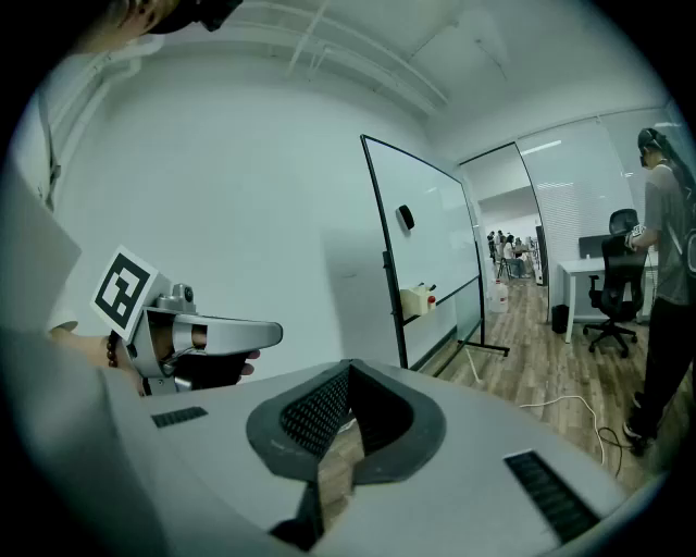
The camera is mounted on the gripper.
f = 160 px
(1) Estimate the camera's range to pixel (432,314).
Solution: 165.5 cm
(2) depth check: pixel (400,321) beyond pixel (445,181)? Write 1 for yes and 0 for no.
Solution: 0
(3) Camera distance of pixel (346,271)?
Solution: 110.3 cm
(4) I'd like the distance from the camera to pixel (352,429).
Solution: 93.8 cm
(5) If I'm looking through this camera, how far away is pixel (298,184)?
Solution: 95.0 cm
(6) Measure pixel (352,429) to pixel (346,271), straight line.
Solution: 115.7 cm
